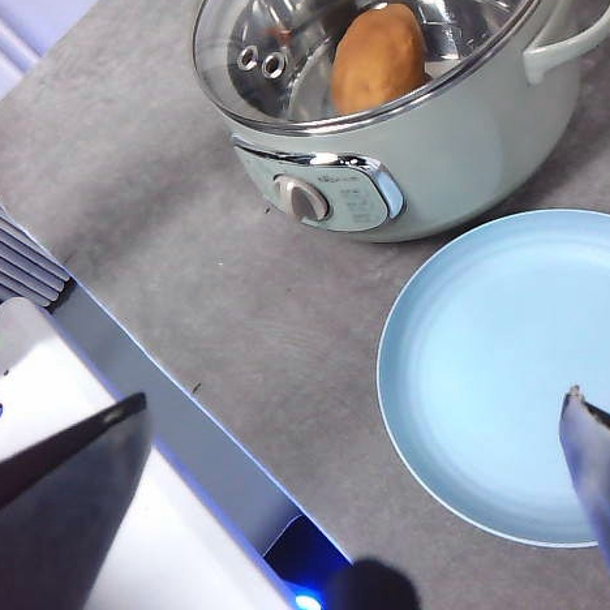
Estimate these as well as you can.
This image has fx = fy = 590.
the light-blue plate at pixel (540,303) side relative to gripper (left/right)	right
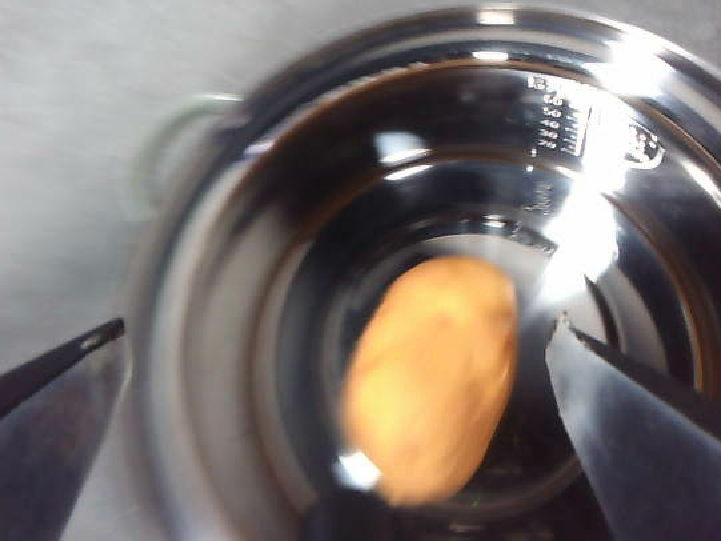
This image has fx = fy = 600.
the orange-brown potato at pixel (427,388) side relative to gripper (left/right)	right
